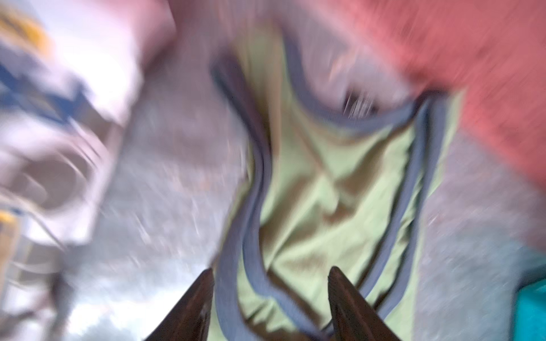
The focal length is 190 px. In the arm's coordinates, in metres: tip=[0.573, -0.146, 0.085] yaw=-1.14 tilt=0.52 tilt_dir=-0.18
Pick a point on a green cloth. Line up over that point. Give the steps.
Green cloth: pixel (338, 174)
Going straight down, the gripper lands at: (243, 230)
Offset right in the image ≈ 0.093 m
Offset up in the image ≈ 0.042 m
Image right, in the arm's axes = (cos(yaw), sin(yaw)) = (cos(-1.14), sin(-1.14)) = (0.418, -0.909)
Image up, in the arm's axes = (-sin(yaw), cos(yaw)) = (0.909, 0.418)
Move = offset right * image right + offset up * image up = 0.093 * (0.418, -0.909) + 0.042 * (0.909, 0.418) = (0.077, -0.067) m
New position = tip + move = (0.573, -0.146) + (0.077, -0.067) = (0.650, -0.213) m
Distance to move = sqrt(0.077^2 + (-0.067)^2) = 0.102 m
Already lined up (within 0.02 m)? 0.102 >= 0.02, so no
